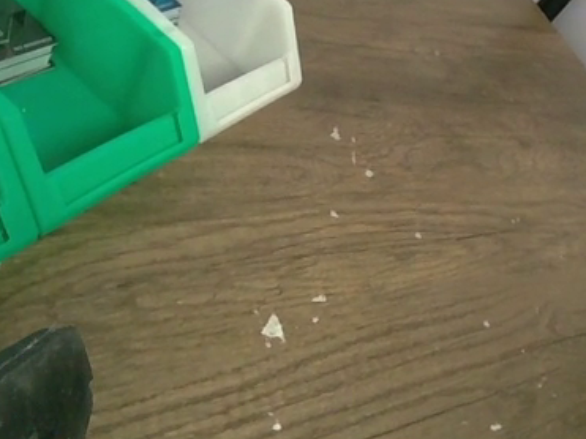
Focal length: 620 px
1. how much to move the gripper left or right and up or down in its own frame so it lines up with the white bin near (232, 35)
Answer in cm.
Left by 11.5 cm, then down by 6.7 cm
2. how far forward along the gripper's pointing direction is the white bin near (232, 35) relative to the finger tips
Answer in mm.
426 mm
